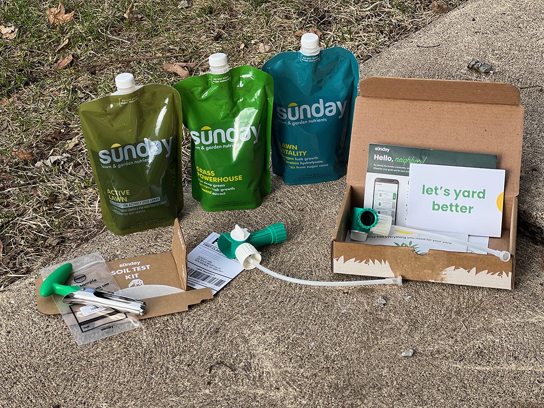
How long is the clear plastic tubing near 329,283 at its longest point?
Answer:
~0.22 m
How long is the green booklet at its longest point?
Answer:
~0.21 m
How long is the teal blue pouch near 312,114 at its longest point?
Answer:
~0.23 m
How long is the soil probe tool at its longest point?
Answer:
~0.15 m
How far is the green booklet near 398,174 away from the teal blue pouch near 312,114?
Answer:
~0.17 m
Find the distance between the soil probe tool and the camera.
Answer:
~1.17 m
